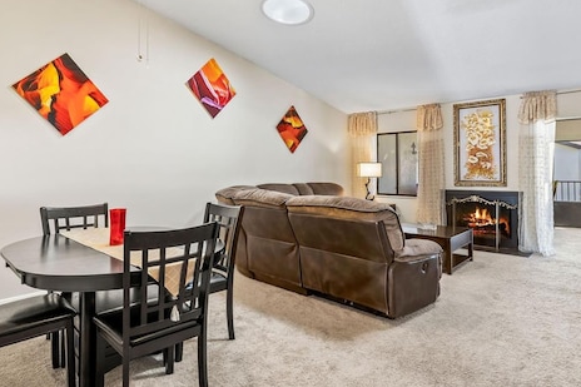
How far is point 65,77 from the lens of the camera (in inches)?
144

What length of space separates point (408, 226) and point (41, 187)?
439 cm

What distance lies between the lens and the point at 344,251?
10.1 ft

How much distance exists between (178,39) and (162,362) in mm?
3700

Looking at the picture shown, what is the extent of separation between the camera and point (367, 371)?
2293 millimetres

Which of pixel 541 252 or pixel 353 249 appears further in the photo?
pixel 541 252

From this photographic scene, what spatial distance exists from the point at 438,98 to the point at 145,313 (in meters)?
5.52

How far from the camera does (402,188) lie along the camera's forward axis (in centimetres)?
691

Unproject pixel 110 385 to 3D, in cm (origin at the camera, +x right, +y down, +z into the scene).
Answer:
(-100, 106, 218)

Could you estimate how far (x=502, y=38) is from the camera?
389 cm

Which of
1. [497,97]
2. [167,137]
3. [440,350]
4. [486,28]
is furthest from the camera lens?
[497,97]

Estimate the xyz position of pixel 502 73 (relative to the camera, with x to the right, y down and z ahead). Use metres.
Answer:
(2.76, -1.57, 4.68)

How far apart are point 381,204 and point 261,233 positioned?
4.69ft

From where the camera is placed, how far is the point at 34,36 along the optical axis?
346 centimetres

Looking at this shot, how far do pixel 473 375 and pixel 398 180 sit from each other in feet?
16.4

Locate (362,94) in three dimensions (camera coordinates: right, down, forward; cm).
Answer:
(121, -167, 611)

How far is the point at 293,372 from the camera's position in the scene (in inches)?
90.4

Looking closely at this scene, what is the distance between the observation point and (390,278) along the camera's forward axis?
9.45 ft

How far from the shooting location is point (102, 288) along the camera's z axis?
1714 millimetres

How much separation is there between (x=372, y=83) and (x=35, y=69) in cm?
426

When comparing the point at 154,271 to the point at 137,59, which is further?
the point at 137,59

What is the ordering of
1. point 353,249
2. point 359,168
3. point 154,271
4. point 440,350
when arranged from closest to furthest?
point 154,271 → point 440,350 → point 353,249 → point 359,168

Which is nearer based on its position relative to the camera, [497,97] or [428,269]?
[428,269]
